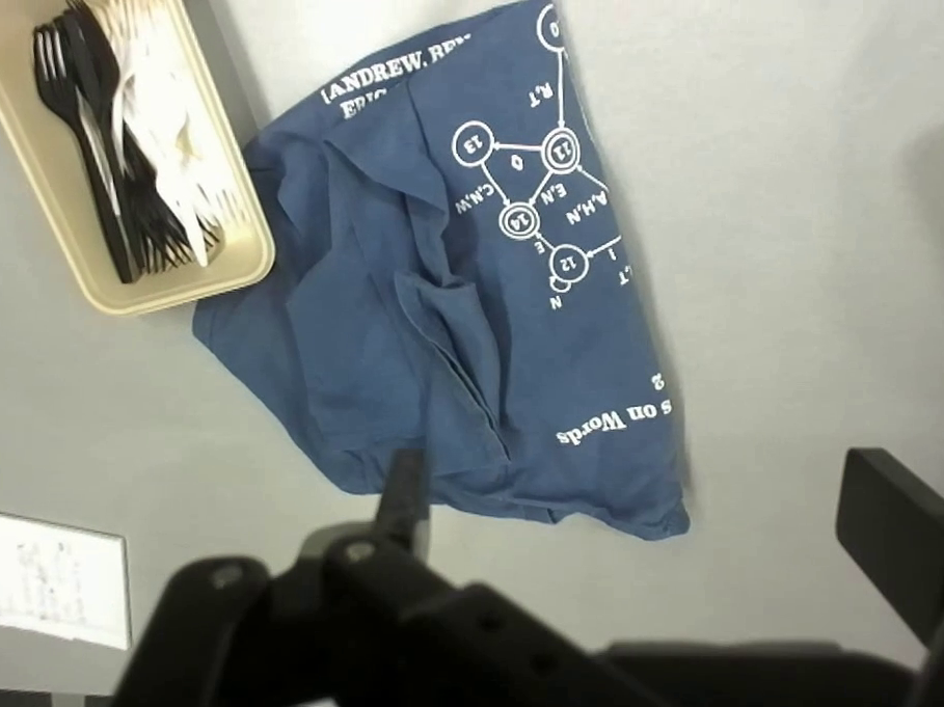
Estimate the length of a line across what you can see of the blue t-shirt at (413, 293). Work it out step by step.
Real size ≈ 35.5 cm
Endpoints: (344, 71), (483, 515)
Size in the image = √((483 − 344)² + (515 − 71)²) = 465 px
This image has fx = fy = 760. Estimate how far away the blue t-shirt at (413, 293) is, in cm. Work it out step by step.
Depth = focal length × real size / size in the image = 760 × 35.5 / 465 = 58.0 cm
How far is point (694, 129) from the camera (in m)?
0.499
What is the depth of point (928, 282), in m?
0.516
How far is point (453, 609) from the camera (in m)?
0.094
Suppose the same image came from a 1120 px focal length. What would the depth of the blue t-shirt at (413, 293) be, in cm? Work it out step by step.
Depth = focal length × real size / size in the image = 1120 × 35.5 / 465 = 85.5 cm
